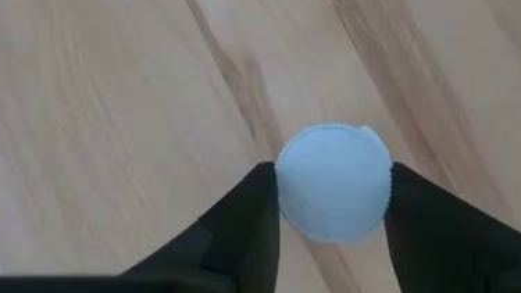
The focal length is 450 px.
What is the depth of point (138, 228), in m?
0.17
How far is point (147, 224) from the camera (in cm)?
16.6
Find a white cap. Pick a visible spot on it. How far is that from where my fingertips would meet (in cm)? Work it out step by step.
Where the fingertips would meet: pixel (334, 185), depth ≈ 11.0 cm
White cap: pixel (334, 163), depth ≈ 10.1 cm
Ahead = object depth − fingertip depth = 10.1 − 11.0 = -0.9 cm
Right of the fingertips ≈ -0.1 cm
Down from the fingertips ≈ -0.6 cm
Distance = √(ahead² + right² + down²) = √((-0.9)² + (-0.1)² + (-0.6)²) = 1.1 cm
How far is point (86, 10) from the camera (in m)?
0.17
